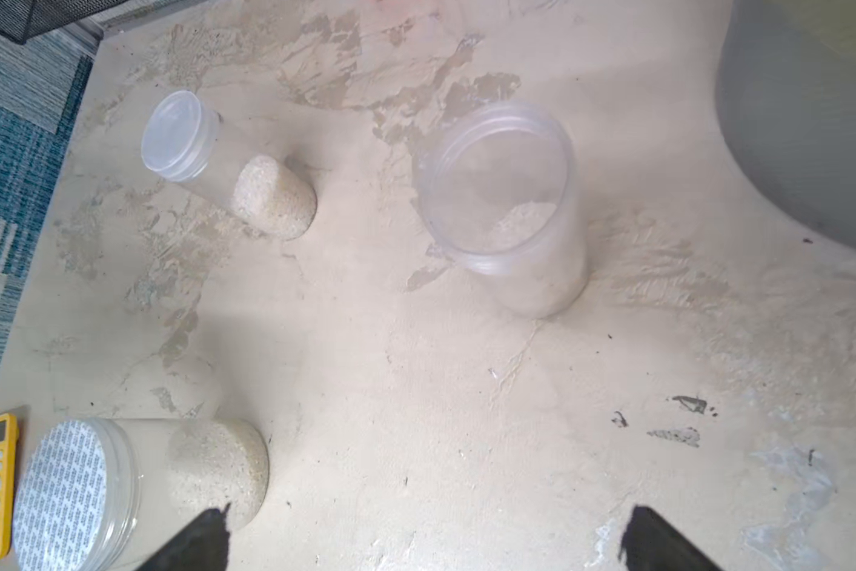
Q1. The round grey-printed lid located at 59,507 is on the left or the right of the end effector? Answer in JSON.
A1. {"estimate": "left"}

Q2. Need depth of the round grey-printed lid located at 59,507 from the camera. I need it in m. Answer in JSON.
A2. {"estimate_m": 0.229}

